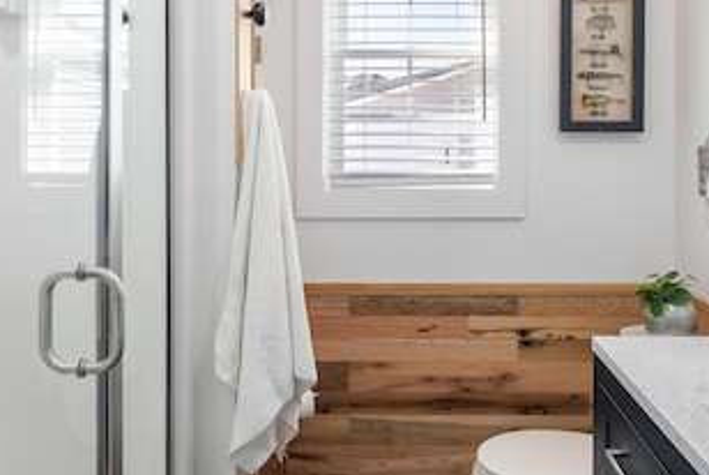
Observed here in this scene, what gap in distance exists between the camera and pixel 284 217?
1993 mm

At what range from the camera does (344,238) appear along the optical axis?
2.66 meters

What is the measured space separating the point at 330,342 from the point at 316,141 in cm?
71

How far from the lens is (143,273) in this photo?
187 centimetres

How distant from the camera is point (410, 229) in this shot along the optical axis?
2630mm

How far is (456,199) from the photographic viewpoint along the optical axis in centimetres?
259

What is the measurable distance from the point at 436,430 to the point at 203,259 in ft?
3.76

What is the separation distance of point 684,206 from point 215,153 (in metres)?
1.58

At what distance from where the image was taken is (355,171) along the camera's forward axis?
2633mm

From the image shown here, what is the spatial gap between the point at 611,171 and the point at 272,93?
4.06 ft

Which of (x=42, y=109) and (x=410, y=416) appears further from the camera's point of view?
(x=410, y=416)

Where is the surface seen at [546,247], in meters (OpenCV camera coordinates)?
(0.69, 0.03, 2.60)

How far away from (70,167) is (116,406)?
1.80 ft

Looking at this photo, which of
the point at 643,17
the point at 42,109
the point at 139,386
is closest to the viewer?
the point at 42,109

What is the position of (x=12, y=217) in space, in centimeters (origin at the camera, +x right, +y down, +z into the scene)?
(-71, -5, 161)

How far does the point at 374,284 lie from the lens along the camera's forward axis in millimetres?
2659

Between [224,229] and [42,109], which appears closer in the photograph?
[42,109]

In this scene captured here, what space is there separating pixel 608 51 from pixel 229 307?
1.55 metres

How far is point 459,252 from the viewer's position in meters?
2.63

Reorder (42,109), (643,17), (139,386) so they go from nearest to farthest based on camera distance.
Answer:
(42,109), (139,386), (643,17)

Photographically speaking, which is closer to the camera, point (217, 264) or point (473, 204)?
point (217, 264)

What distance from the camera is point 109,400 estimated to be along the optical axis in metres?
1.75

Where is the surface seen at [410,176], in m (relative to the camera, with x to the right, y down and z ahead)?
(0.20, -0.22, 2.62)
